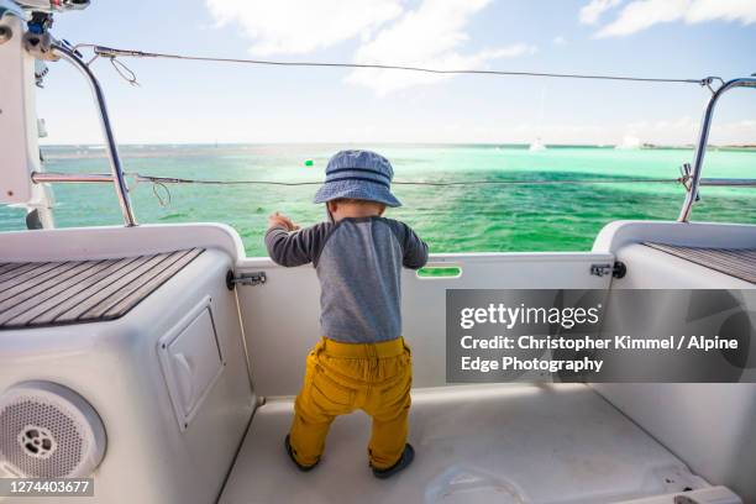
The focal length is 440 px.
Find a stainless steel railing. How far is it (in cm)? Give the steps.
Position in the image: (105, 130)
Edges: (58, 42), (135, 225)
Size in the image = √((135 - 58)² + (225 - 42)²) = 199 px
Physical size ≈ 56.8 cm
Distance from the camera = focal length × physical size / size in the image = 440 × 56.8 / 199 = 125.6 cm
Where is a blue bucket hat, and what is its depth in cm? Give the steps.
Position in the image: (358, 178)
Edges: (326, 177), (392, 178)
Size in the image = √((392 - 326)² + (178 - 177)²) = 66 px
Physical size ≈ 15.6 cm
Distance from the camera = focal length × physical size / size in the image = 440 × 15.6 / 66 = 104.0 cm
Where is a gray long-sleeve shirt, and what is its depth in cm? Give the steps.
Position in the image: (355, 272)
Edges: (272, 227), (400, 310)
Size in the image = √((400 - 272)² + (310 - 227)²) = 153 px
Physical size ≈ 36.4 cm
Distance from the camera = focal length × physical size / size in the image = 440 × 36.4 / 153 = 104.7 cm
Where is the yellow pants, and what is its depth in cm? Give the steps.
Position in the image: (351, 393)
Edges: (292, 444), (410, 355)
Size in the image = √((410 - 292)² + (444 - 355)²) = 148 px
Physical size ≈ 36.2 cm
Distance from the camera = focal length × physical size / size in the image = 440 × 36.2 / 148 = 107.6 cm
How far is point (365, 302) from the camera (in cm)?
104.0
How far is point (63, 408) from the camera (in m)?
0.814
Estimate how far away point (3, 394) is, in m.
0.811
